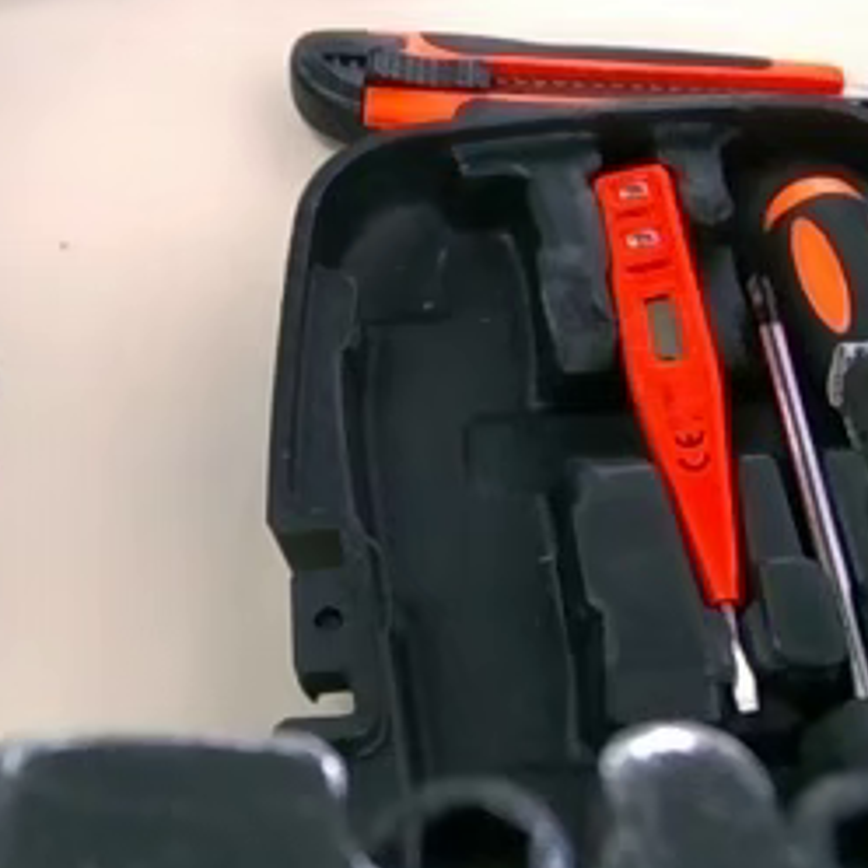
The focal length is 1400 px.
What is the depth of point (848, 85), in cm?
34.8
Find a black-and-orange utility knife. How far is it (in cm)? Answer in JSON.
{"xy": [358, 82], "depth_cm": 34.0}
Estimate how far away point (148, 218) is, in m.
0.34
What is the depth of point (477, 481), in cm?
27.5
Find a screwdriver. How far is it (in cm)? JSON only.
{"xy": [670, 355], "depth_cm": 27.2}
